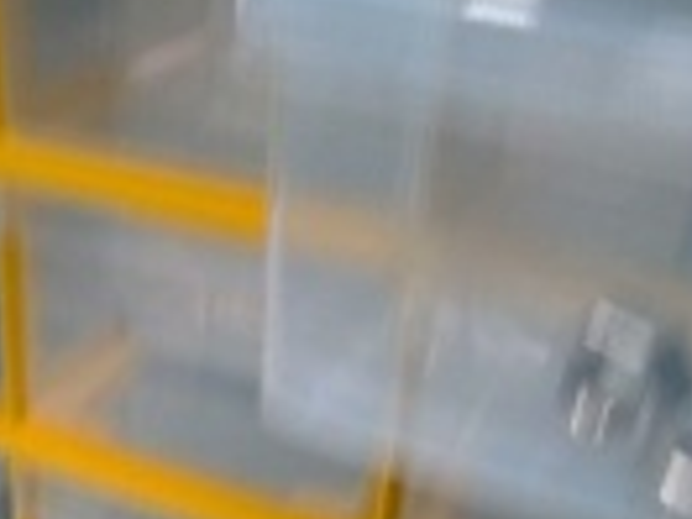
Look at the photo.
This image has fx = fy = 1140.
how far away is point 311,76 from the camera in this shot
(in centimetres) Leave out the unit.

15.9

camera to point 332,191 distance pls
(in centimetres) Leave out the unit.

17.2

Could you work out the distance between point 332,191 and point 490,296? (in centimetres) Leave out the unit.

2.8

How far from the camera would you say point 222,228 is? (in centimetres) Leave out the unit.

28.9

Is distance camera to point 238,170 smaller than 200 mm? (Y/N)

N

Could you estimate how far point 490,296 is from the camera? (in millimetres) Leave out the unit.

172

